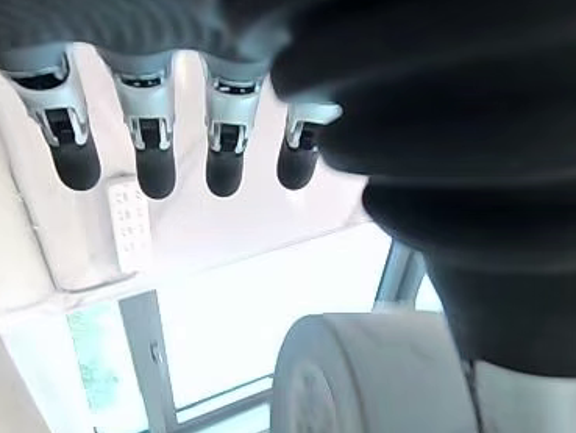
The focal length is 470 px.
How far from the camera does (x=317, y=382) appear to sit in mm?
147

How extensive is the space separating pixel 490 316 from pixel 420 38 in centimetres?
4.1

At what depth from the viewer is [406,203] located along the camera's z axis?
72 millimetres

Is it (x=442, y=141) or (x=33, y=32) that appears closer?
(x=442, y=141)

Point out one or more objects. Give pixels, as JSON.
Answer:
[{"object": "white wall socket", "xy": [127, 224]}]

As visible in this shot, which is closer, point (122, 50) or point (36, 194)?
point (122, 50)

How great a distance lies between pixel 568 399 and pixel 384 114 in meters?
0.049

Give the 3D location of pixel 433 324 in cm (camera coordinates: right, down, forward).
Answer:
(4.2, 3.2, 13.8)

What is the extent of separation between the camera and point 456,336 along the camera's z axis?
0.080m

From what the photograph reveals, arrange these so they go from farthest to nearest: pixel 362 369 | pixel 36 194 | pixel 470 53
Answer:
pixel 36 194 → pixel 362 369 → pixel 470 53

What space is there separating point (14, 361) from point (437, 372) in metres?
0.345

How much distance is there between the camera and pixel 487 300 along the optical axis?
2.70 inches

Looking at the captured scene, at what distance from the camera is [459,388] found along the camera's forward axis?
0.402 ft

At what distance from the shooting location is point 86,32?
0.083m

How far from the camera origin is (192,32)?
0.263ft

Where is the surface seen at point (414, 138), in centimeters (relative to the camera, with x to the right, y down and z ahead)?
(1.6, -1.0, 6.1)

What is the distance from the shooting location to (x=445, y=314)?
8.1 centimetres

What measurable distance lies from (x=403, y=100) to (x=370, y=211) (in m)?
0.024
